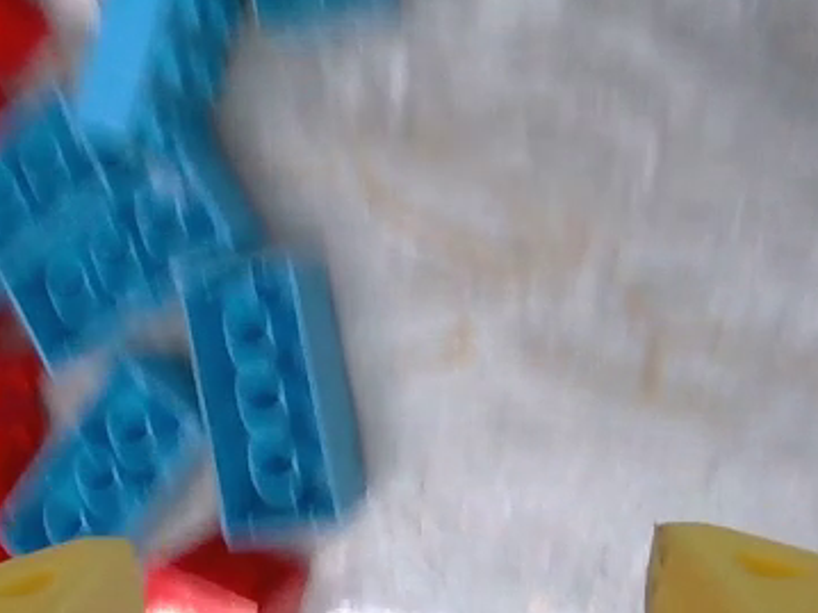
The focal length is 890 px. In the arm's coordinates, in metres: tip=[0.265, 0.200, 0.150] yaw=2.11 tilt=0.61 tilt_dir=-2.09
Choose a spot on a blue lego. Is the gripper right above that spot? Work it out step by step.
Blue lego: pixel (267, 383)
Going straight down, the gripper lands at: (565, 421)
Error right in the picture ~ -0.068 m
Error up in the picture ~ 0.011 m
Picture right, in the arm's axes = (cos(yaw), sin(yaw)) = (cos(2.11), sin(2.11)) = (-0.513, 0.858)
Picture up, in the arm's axes = (-sin(yaw), cos(yaw)) = (-0.858, -0.513)
Move = error right * picture right + error up * picture up = -0.068 * (-0.513, 0.858) + 0.011 * (-0.858, -0.513) = (0.025, -0.064) m
Target = tip + move = (0.265, 0.200) + (0.025, -0.064) = (0.290, 0.136) m
Length of the move = sqrt(0.025**2 + (-0.064)**2) = 0.069 m
Lined up (within 0.02 m)? 0.069 >= 0.02, so no
